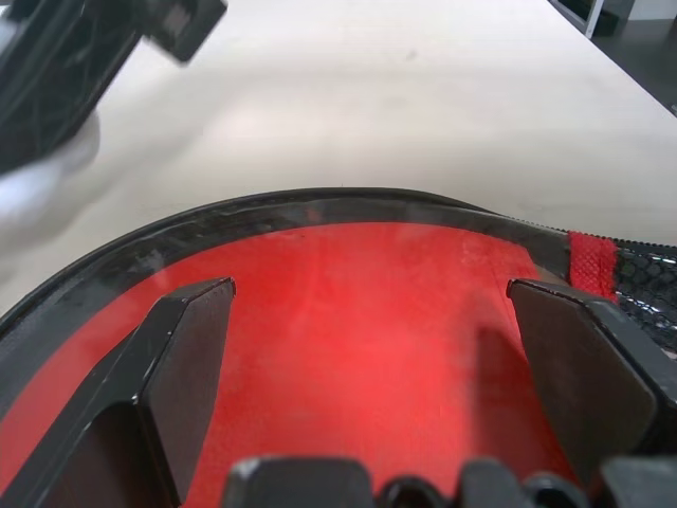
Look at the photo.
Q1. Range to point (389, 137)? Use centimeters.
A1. 20.7 centimeters.

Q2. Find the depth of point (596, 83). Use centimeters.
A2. 24.2 centimeters.

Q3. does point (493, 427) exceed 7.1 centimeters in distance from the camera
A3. Yes.

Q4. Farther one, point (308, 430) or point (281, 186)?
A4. Point (281, 186).

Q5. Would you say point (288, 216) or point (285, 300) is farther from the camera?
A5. Point (288, 216).

